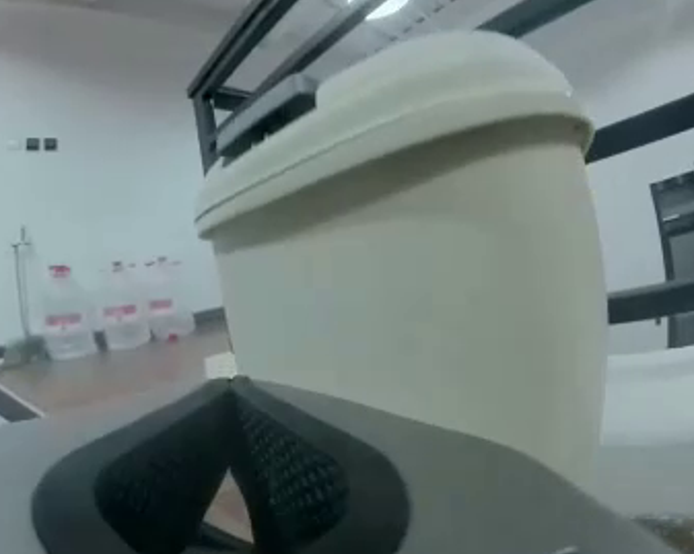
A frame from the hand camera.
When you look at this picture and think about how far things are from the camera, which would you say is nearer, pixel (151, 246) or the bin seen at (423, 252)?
The bin seen at (423, 252).
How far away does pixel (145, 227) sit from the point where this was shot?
196 centimeters.
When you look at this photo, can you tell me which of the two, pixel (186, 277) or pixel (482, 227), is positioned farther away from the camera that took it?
Pixel (186, 277).
